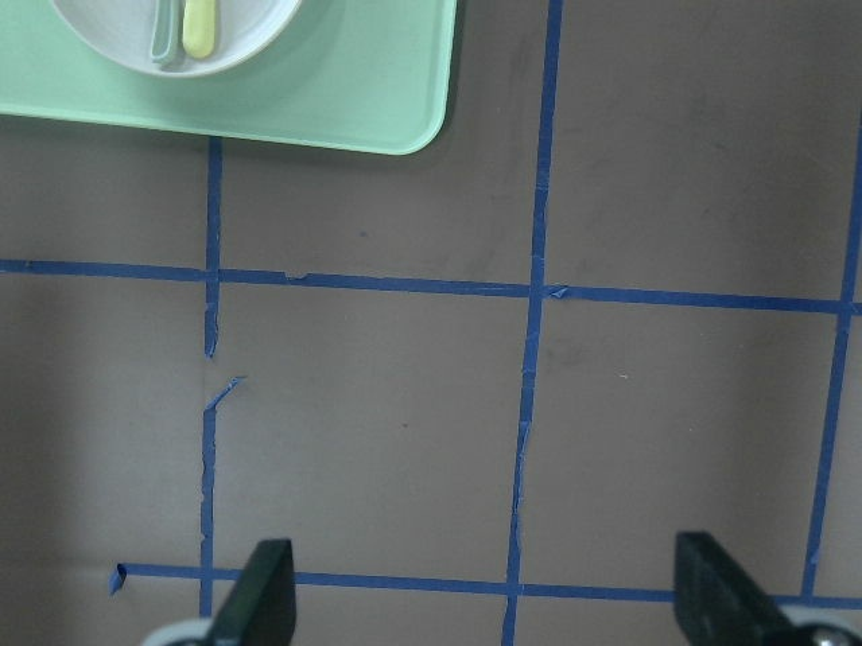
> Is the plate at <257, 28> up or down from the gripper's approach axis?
up
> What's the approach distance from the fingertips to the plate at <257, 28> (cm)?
31.2 cm
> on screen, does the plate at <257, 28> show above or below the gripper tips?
above
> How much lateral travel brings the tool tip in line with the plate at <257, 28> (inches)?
left by 5.5 in
